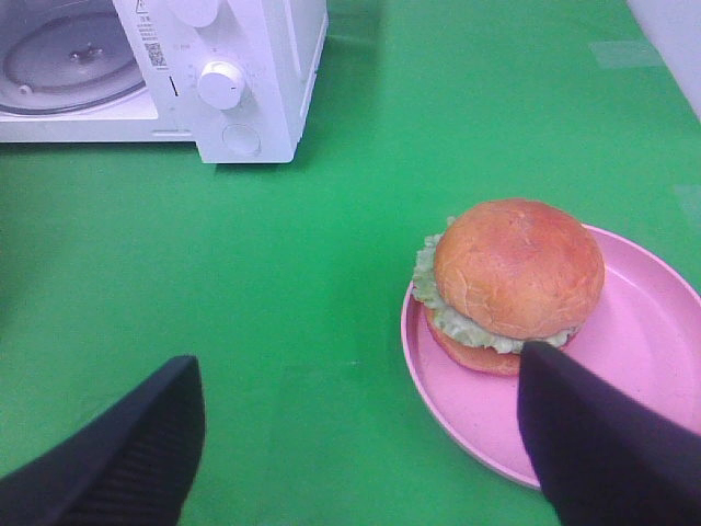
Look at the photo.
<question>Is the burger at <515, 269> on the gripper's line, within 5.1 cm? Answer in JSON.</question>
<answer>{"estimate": false}</answer>
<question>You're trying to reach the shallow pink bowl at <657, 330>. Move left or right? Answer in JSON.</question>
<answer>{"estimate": "right"}</answer>
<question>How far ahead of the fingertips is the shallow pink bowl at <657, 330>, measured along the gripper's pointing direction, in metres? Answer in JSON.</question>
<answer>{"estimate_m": 0.239}</answer>
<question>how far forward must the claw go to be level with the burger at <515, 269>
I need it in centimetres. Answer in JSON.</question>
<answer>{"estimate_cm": 19.7}</answer>
